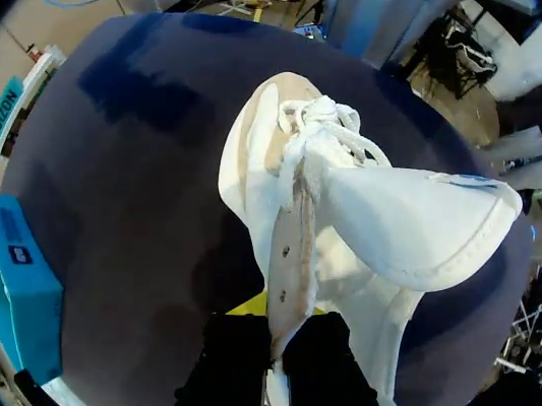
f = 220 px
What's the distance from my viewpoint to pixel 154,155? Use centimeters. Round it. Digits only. 28
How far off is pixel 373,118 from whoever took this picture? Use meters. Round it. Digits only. 0.29
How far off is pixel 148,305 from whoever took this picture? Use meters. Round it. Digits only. 0.24
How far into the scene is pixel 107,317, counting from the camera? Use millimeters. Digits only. 230
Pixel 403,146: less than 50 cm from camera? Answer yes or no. Yes
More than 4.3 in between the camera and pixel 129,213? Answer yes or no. Yes
